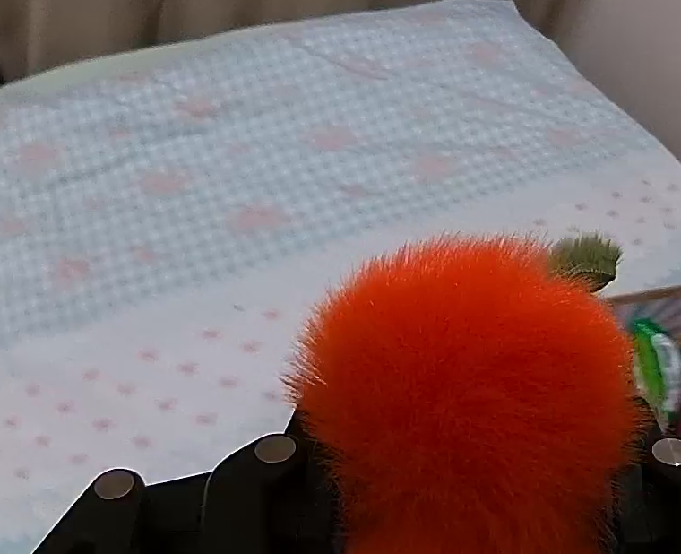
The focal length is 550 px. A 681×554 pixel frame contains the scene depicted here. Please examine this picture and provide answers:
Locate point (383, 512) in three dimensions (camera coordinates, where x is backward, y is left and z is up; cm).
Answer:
(-8.0, -0.5, -3.6)

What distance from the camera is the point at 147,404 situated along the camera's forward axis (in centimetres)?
49.0

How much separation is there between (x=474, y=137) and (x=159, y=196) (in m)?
0.406

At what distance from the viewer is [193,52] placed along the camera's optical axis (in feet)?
2.262

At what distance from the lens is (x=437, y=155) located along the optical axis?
2.211ft

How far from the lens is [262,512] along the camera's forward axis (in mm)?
74

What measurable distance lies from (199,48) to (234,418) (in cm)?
48.7

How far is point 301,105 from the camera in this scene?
67.6cm

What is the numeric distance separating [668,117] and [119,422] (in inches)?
37.02

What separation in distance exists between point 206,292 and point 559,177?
18.15 inches

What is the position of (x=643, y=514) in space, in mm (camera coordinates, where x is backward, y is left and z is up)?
(-66, -42, -36)

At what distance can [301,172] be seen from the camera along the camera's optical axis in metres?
0.647

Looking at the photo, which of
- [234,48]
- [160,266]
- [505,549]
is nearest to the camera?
[505,549]

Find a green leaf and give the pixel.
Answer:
(588,255)

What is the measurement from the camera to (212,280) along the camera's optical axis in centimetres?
57.3

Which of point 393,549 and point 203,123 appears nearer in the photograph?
point 393,549

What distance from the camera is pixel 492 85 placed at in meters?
0.731

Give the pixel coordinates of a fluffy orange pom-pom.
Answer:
[467, 429]

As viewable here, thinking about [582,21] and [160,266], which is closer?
[160,266]
